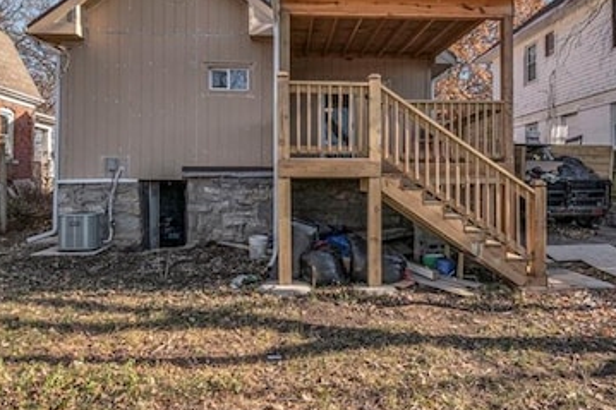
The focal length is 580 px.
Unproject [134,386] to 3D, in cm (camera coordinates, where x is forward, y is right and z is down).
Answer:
(415, -117, 123)

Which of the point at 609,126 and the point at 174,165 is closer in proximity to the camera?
the point at 174,165

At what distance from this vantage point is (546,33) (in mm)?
17181

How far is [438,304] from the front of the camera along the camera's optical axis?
20.6 ft

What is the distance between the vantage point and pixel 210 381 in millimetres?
4250

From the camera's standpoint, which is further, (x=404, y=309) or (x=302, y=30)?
(x=302, y=30)

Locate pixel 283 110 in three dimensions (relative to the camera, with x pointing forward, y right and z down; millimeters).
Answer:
(6696, -269, -1102)

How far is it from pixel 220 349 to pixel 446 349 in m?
1.88

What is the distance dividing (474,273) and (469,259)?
275 mm

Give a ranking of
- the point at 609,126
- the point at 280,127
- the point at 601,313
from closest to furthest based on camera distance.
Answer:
the point at 601,313, the point at 280,127, the point at 609,126

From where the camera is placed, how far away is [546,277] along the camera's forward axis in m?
6.63

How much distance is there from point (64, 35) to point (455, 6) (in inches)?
252

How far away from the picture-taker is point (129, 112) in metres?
10.2

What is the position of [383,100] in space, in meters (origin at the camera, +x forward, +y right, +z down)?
(6.99, 0.93, -1.29)

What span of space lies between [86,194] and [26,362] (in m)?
6.05

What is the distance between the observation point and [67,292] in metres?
7.04

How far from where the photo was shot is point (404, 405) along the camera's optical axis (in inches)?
151

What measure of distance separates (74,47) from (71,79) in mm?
561

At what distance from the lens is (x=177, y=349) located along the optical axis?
4.94 metres

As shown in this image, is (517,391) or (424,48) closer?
(517,391)

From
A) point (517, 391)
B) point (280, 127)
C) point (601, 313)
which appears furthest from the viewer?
point (280, 127)

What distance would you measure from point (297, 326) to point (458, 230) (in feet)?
7.59

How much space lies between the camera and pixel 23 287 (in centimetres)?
730
